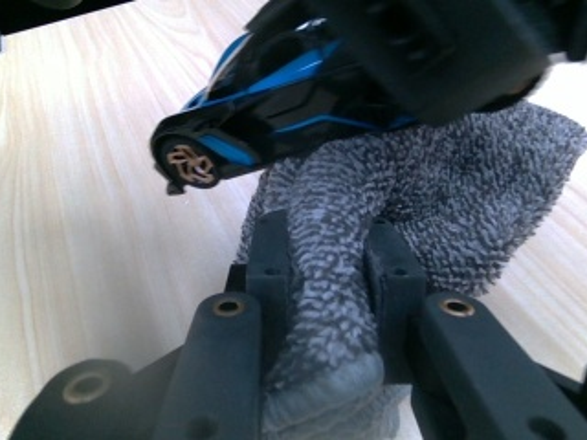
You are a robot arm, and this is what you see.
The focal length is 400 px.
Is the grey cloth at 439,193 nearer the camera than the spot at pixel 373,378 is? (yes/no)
no
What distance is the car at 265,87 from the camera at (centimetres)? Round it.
10
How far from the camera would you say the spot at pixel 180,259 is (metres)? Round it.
0.21
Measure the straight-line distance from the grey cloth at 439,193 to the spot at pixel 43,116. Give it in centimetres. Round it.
31
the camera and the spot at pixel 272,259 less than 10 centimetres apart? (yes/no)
yes
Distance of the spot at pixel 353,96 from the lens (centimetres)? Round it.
10
